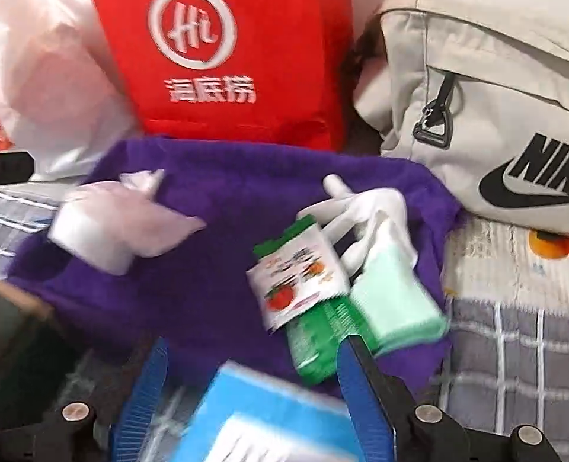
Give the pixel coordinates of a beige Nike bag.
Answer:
(534,118)

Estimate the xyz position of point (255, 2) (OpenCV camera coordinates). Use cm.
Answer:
(-1.9, -18.0, 24.6)

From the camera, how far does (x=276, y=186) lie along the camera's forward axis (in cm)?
34.1

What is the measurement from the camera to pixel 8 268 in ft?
0.864

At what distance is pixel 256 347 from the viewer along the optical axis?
23.7 cm

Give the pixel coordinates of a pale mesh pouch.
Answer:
(138,218)

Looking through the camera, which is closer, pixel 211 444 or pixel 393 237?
pixel 211 444

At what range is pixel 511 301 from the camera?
0.787ft

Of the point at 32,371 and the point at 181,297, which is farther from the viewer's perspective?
the point at 181,297

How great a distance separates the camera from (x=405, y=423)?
0.073m

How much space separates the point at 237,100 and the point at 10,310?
26.2 cm

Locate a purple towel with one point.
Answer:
(197, 284)

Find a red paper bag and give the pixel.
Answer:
(221, 23)

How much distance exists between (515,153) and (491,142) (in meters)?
0.022

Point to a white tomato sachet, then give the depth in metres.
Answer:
[299,278], 0.250 metres

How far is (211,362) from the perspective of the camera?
20.1 cm

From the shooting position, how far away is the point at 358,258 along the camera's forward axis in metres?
0.247

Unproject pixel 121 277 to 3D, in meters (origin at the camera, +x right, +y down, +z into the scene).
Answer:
(-0.138, 0.039, 0.288)

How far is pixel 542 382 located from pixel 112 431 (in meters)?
0.262

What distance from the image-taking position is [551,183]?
239mm

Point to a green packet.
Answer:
[316, 342]

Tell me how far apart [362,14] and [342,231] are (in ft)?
0.800
